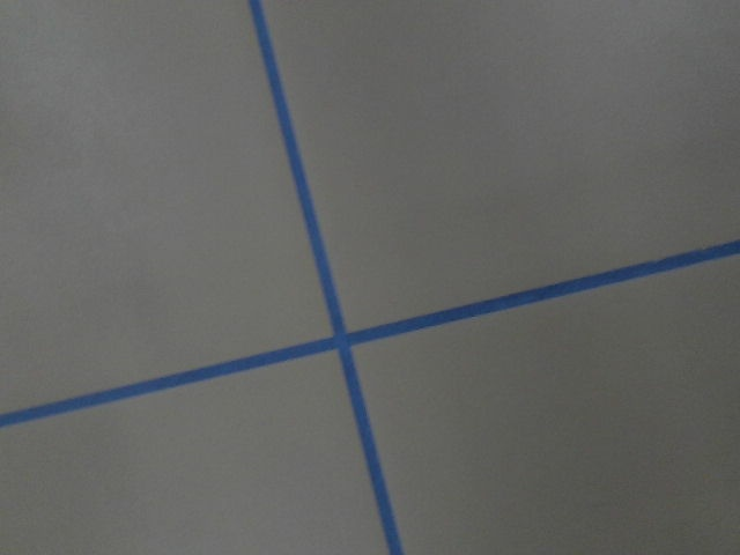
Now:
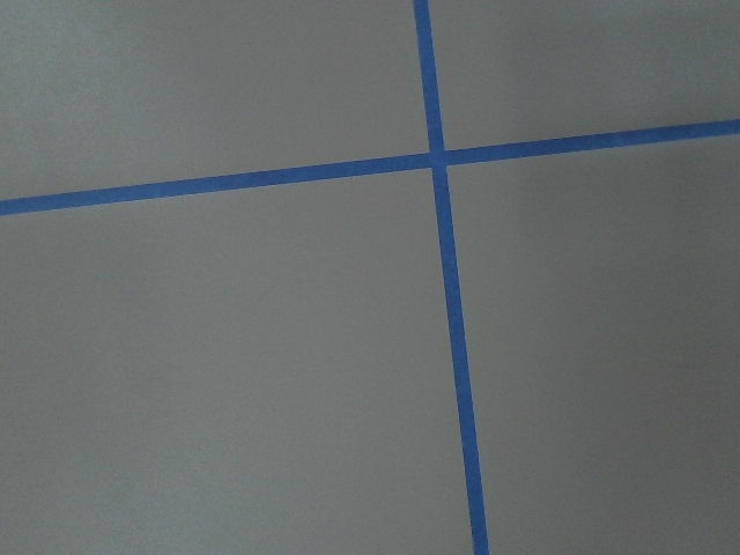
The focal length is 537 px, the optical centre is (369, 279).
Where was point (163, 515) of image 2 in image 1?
out of view
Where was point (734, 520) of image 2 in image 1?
out of view
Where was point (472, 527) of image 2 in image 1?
out of view
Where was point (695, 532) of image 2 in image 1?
out of view
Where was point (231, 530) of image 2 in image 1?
out of view
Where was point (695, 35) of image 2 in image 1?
[650, 104]
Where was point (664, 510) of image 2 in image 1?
out of view
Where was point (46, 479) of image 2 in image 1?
out of view
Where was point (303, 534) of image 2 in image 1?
out of view
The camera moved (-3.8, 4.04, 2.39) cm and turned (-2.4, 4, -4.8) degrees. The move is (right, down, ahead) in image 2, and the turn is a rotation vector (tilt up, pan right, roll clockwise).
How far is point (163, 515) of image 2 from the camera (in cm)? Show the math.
Same point in image 1: out of view, so can't triangulate
Estimated depth ~ 36.1 cm
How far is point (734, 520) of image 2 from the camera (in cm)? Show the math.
Same point in image 1: out of view, so can't triangulate
Estimated depth ~ 35.3 cm
